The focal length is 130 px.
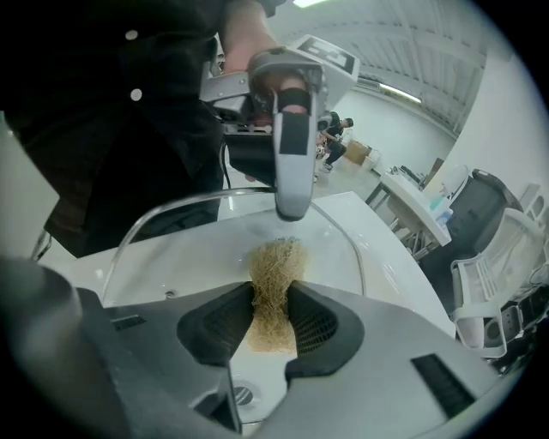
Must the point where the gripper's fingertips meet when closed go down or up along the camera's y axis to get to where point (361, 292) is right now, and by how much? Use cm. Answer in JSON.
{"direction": "down", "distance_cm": 3.9}

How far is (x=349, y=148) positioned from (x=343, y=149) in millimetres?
1862

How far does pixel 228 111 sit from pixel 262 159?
2.25 inches

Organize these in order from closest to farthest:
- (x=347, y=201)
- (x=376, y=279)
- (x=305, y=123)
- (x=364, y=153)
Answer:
(x=305, y=123)
(x=376, y=279)
(x=347, y=201)
(x=364, y=153)

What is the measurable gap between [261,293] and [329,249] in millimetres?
101

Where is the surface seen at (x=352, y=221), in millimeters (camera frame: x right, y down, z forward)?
(134, 9, 198)

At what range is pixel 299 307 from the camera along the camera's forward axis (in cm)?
8.5

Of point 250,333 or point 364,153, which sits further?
point 364,153

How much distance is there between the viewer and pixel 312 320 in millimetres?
69

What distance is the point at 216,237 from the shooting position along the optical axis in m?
0.12

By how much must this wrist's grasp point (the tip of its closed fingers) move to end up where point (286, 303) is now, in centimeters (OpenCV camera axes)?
(1.9, 2.3, -0.7)

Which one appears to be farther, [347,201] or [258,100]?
[347,201]

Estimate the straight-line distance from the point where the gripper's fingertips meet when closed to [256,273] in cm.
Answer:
1.0

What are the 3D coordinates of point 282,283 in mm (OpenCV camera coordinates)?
(8, 55, 98)

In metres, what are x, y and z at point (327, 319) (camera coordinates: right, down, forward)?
(0.030, 0.056, 0.056)

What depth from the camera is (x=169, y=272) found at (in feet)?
0.30

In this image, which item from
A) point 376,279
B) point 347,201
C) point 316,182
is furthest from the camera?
point 316,182

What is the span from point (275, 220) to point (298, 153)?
3.55 inches

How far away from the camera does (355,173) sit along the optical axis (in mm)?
3285

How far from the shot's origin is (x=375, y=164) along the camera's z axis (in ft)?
12.38

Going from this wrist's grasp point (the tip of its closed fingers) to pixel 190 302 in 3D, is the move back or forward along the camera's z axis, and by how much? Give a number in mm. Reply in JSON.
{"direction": "back", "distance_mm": 48}

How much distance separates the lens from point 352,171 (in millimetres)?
3272

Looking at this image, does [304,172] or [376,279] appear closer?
[304,172]

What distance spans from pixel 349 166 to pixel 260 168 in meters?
4.37

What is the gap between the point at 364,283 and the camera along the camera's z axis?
13.3cm

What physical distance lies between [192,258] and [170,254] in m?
0.02

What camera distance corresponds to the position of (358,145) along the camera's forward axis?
348.2 centimetres
